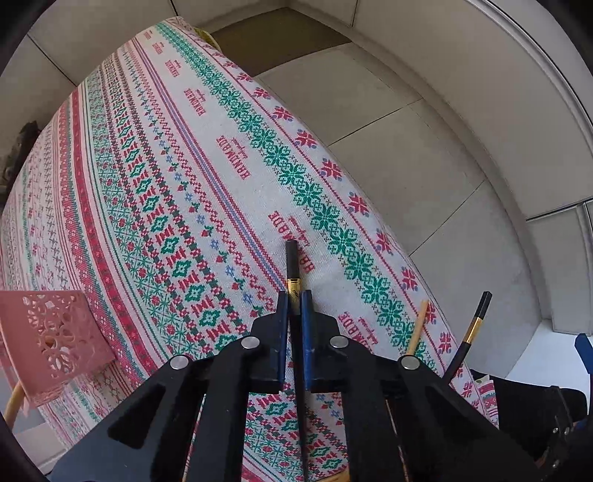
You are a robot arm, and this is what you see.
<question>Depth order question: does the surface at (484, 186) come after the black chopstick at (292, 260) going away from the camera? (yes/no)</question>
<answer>yes</answer>
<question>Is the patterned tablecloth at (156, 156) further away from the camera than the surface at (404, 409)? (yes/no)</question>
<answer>yes</answer>
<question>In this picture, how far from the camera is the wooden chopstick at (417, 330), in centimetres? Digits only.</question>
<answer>12.4</answer>
